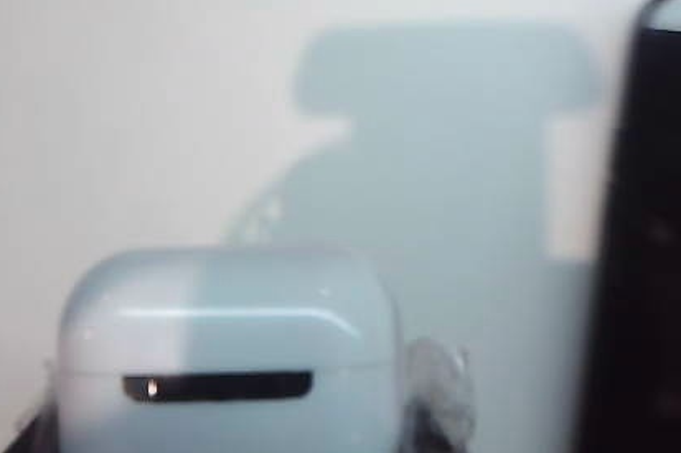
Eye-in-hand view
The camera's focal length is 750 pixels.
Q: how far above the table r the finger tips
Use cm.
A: 11.9 centimeters.
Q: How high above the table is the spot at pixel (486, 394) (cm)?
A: 0.0 centimeters.
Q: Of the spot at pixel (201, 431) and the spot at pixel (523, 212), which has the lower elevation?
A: The spot at pixel (523, 212).
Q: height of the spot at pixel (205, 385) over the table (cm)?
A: 13.3 centimeters.
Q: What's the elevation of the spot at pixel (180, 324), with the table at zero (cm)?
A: 13.3 centimeters.
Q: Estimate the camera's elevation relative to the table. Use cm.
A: 21.4 centimeters.
